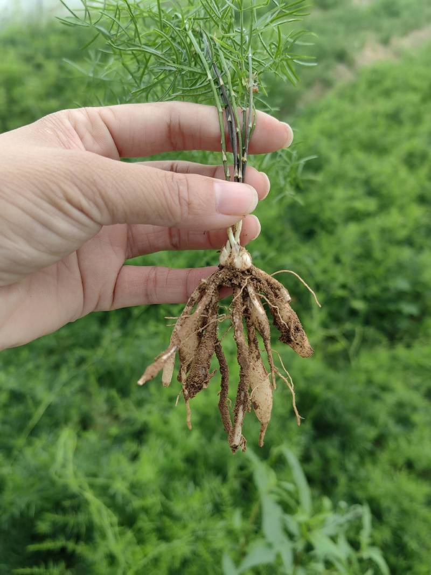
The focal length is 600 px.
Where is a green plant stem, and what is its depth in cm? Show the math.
Pixel: (216, 100)
Endpoints: (190, 30), (230, 178)
Size in the image = sqrt((230 - 190)**2 + (178 - 30)**2) = 153 px
Physical size ~ 5.7 cm
Distance from the camera = focal length * physical size / size in the image = 600 * 5.7 / 153 = 22.4 cm
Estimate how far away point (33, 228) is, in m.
0.207
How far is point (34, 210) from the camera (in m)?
0.202
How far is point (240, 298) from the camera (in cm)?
23.1
